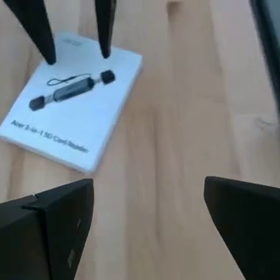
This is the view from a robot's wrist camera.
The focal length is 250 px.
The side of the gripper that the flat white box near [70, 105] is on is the left.
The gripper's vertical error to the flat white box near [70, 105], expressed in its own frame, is 1.3 centimetres up.
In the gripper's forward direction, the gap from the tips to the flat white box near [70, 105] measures 11.0 centimetres.
